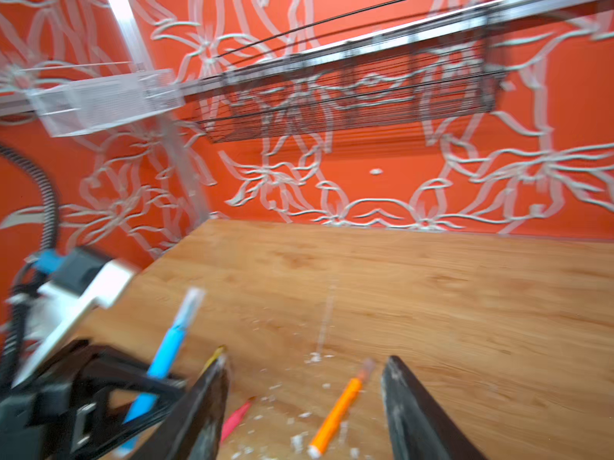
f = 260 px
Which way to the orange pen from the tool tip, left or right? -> Right.
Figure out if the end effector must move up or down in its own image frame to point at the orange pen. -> Down.
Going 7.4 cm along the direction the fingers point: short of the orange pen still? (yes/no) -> Yes.
